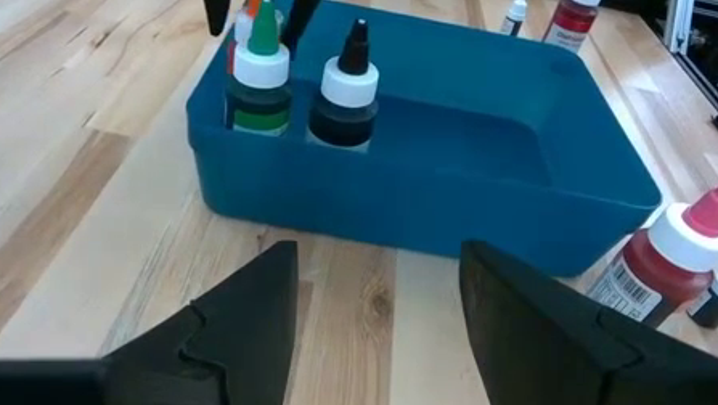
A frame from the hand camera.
- From this vantage point, how far off is the spot at (182, 50)?
- 42.3 cm
- What's the range from the camera to the spot at (691, 134)?
- 48.8 cm
- How far off is the spot at (415, 190) from whoever took this picture?
- 27.1 cm
